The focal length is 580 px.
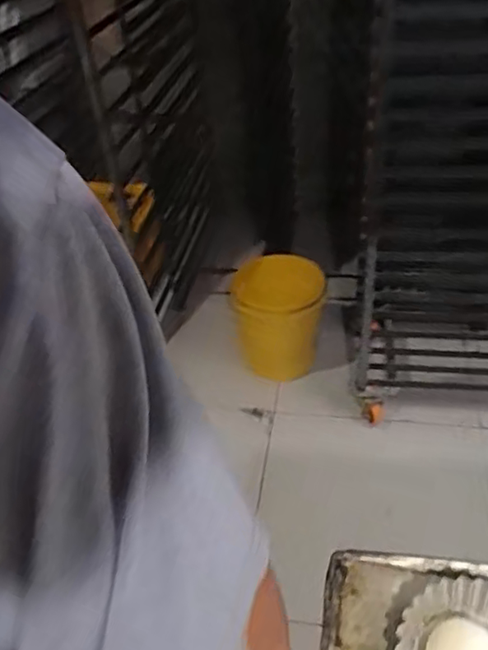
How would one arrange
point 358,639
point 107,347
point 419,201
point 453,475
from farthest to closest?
point 453,475 > point 419,201 > point 358,639 > point 107,347

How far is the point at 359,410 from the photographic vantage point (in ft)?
5.256

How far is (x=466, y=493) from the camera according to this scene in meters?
1.486

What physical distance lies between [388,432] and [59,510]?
153.1 cm

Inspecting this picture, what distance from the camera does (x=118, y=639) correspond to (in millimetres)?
185

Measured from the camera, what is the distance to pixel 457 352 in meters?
1.531

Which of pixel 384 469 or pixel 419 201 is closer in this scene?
pixel 419 201

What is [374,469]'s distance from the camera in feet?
5.210

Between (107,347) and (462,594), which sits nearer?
(107,347)

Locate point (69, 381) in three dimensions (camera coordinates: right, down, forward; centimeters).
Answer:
(-4.5, 1.5, 15.7)

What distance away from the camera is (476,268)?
1324mm

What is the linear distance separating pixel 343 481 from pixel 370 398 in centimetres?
25.0

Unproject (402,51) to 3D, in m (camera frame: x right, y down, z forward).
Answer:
(0.295, -0.507, 1.056)

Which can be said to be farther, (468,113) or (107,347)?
(468,113)

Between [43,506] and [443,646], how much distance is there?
0.329 m

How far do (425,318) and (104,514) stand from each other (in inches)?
59.62

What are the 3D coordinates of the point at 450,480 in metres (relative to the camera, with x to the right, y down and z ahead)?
(0.542, 0.409, 1.504)

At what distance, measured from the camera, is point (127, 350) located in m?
0.174

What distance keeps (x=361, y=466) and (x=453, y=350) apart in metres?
0.407

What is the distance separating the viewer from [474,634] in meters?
0.379

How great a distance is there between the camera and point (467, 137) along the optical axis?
115.5 cm

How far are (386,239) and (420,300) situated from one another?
0.599 ft

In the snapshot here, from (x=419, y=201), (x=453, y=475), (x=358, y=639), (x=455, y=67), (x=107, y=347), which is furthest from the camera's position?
(x=453, y=475)
